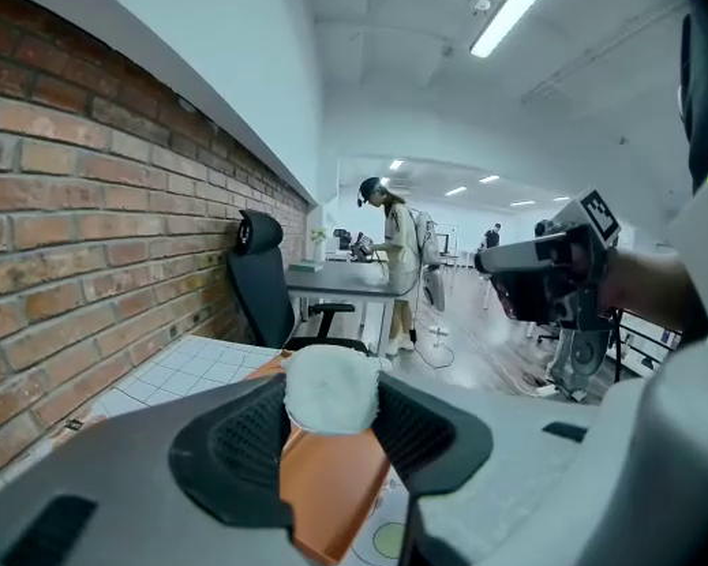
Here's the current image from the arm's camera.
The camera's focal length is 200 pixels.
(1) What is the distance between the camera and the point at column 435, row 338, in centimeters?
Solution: Roughly 228.5 cm from the viewpoint.
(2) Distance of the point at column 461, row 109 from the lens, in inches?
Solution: I'd estimate 86.4 in.
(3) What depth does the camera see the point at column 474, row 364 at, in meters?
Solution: Approximately 1.783 m.
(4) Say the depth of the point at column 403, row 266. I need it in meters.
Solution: The depth is 1.662 m.
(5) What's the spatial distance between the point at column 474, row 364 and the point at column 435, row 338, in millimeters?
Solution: 557 mm
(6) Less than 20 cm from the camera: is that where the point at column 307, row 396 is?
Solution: yes
